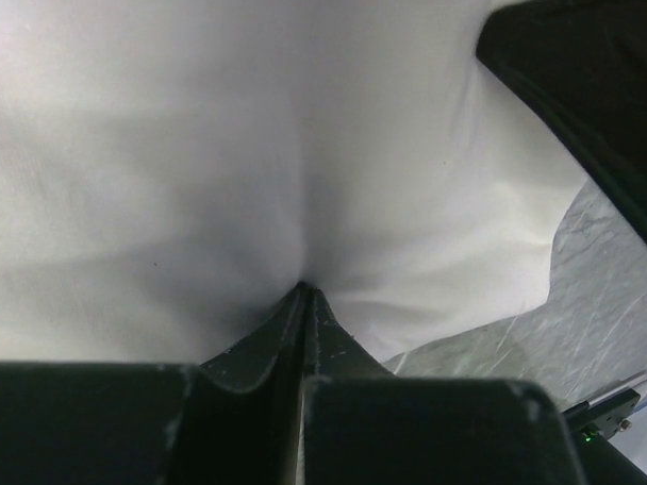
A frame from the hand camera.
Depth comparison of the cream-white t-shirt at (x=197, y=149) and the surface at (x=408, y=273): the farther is the surface at (x=408, y=273).
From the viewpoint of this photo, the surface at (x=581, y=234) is 230 millimetres away.
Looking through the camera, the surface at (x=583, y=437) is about 373 millimetres away.
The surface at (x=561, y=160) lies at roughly 165 millimetres from the camera.
